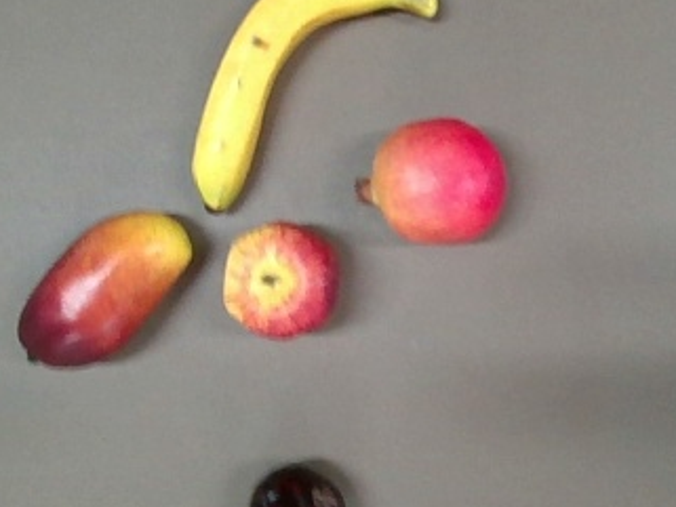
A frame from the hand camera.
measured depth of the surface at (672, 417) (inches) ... 20
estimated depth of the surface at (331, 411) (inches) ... 21
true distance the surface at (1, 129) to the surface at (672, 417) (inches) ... 19
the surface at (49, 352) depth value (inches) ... 20
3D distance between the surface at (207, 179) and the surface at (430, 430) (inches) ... 8
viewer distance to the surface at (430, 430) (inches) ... 20
